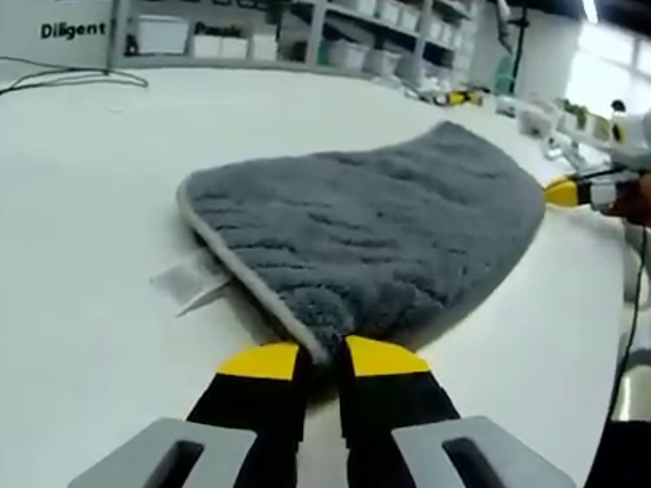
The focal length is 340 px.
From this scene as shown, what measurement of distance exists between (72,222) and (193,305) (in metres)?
0.111

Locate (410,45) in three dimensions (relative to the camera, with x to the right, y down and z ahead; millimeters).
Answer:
(1136, -2536, 3746)

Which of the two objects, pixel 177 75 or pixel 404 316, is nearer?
pixel 404 316

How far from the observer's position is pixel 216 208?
6.88 inches

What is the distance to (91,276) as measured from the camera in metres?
0.142

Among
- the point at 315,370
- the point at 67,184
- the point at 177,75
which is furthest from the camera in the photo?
the point at 177,75

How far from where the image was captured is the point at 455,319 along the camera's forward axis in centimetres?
16.6

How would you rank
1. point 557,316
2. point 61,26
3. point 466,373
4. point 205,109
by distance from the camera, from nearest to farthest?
point 466,373 → point 557,316 → point 205,109 → point 61,26

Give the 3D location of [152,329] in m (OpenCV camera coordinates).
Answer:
(-0.073, 0.039, 0.129)

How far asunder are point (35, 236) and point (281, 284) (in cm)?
15.9

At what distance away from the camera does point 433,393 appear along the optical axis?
82 mm

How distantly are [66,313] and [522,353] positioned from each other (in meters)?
0.221

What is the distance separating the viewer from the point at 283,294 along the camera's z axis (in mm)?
136

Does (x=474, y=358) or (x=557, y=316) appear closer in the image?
(x=474, y=358)

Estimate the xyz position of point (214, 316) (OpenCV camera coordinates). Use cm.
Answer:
(-4.9, 3.4, 14.4)

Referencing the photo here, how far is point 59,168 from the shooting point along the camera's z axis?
227mm

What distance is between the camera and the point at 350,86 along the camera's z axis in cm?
104.5

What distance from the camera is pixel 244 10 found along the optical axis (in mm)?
2391

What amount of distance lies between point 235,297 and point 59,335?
87 millimetres

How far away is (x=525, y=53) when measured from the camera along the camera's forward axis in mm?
4463

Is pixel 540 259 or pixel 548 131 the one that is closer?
pixel 540 259

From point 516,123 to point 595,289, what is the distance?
124.5 centimetres

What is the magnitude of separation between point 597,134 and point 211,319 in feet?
13.701
